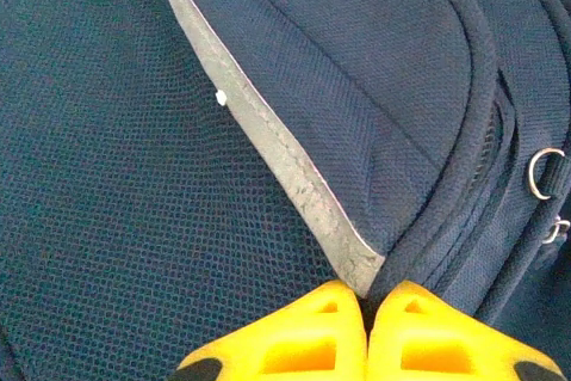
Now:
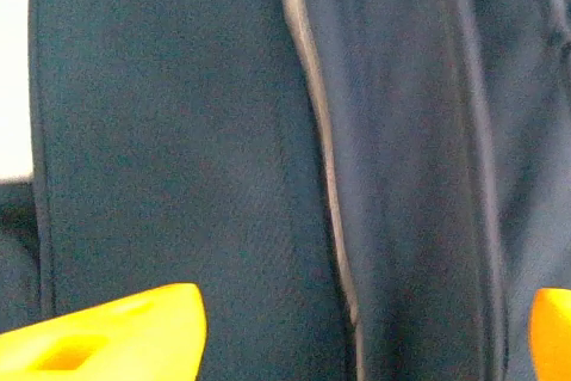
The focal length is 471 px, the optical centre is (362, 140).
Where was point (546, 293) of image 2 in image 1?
on the gripper
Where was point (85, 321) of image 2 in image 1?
on the gripper
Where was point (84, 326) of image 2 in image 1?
on the gripper
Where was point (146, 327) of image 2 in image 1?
on the gripper
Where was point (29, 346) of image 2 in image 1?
on the gripper
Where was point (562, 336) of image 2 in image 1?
on the gripper
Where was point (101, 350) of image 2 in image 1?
on the gripper
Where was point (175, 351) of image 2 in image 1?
on the gripper
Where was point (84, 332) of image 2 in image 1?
on the gripper
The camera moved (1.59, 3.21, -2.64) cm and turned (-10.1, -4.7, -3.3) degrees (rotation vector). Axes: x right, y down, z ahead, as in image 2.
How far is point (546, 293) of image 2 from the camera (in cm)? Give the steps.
Same point in image 1: it moves with the camera, so can't triangulate
Estimated depth ≈ 8.8 cm
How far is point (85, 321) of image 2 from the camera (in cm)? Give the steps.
Same point in image 1: it moves with the camera, so can't triangulate
Estimated depth ≈ 7.4 cm
